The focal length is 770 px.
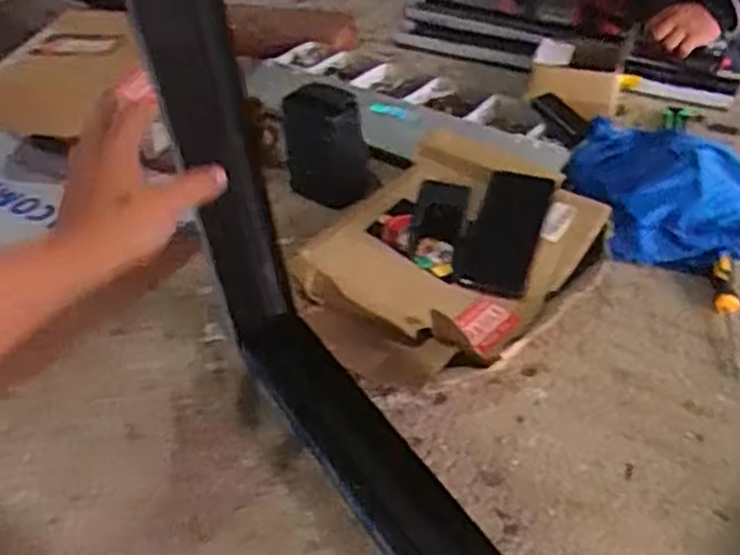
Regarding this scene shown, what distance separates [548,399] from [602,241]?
0.220 m

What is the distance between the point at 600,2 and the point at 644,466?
1.271 metres

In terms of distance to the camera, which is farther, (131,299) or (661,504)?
(131,299)

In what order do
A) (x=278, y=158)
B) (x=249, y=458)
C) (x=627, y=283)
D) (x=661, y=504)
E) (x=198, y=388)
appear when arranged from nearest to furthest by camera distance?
(x=661, y=504) → (x=249, y=458) → (x=198, y=388) → (x=627, y=283) → (x=278, y=158)

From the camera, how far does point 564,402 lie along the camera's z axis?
2.442 feet

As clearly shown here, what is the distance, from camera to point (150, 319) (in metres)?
0.878

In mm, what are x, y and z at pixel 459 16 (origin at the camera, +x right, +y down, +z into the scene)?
(170, -498, 1457)

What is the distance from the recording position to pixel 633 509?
2.122 ft

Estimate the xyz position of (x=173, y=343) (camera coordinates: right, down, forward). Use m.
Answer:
(-0.213, 0.072, 0.842)

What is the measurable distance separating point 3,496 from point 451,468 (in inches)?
15.64

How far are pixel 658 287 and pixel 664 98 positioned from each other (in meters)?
0.506

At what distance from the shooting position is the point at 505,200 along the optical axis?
930 millimetres

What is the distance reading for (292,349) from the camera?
2.628 feet

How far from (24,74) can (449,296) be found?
2.458ft

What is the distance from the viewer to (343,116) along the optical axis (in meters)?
1.044

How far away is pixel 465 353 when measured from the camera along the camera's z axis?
0.748 m

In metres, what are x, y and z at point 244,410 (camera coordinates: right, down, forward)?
(-0.123, 0.130, 0.758)

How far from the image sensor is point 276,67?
133.8 cm

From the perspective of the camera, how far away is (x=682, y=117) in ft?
3.923

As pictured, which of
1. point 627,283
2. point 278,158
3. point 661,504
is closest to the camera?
point 661,504

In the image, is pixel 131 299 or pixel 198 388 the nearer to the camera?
pixel 198 388

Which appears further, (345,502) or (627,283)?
(627,283)

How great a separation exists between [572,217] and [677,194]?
123 mm
